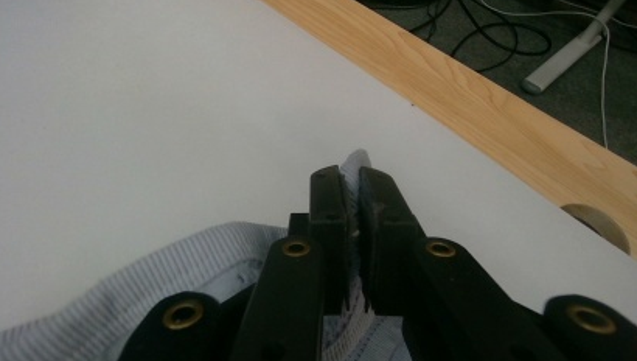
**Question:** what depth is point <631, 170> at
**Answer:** It's about 268 millimetres away.

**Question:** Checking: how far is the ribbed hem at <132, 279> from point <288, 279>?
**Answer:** It's about 144 millimetres.

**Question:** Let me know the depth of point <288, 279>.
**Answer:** Somewhere near 62 millimetres.

